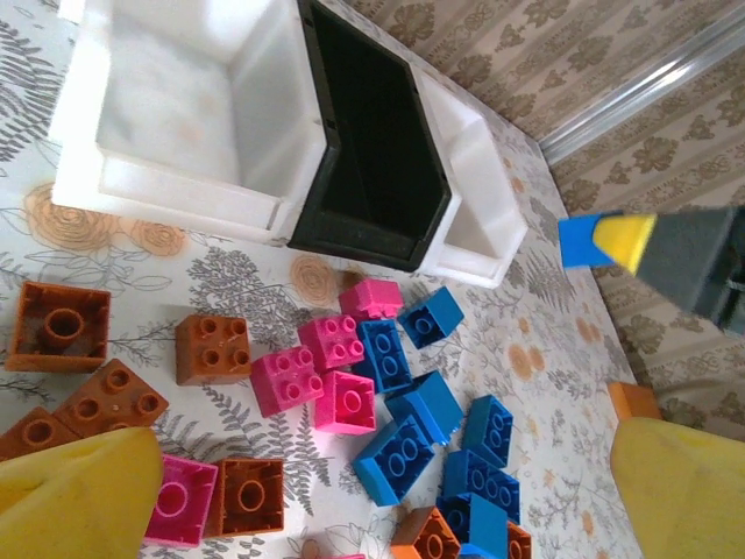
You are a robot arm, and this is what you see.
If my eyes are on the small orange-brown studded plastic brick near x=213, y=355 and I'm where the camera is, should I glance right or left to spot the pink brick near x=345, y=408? Right.
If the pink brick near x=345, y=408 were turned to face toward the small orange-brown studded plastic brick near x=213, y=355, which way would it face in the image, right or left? Left.
